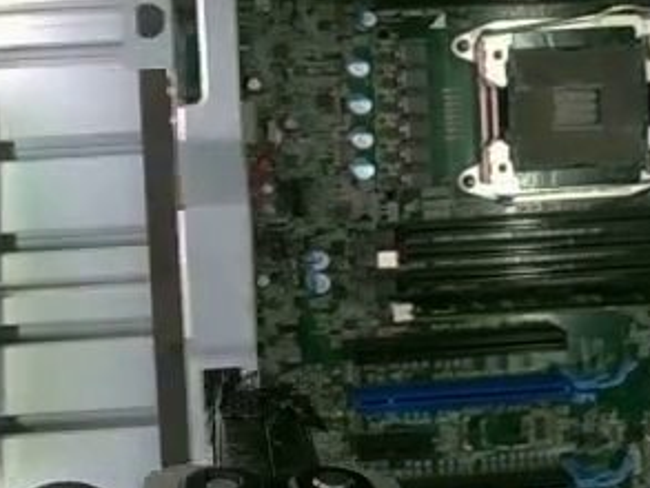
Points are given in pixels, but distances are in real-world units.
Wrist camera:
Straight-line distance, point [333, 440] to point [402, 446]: 2.9 centimeters.
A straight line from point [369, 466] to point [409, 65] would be 16.9 centimeters long.
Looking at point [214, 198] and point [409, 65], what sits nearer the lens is point [214, 198].
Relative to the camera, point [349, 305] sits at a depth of 37.2 centimeters.
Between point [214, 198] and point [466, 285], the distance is 18.9 centimeters.
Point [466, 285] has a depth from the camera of 37.7 centimeters.
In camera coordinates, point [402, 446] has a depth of 38.4 centimeters.
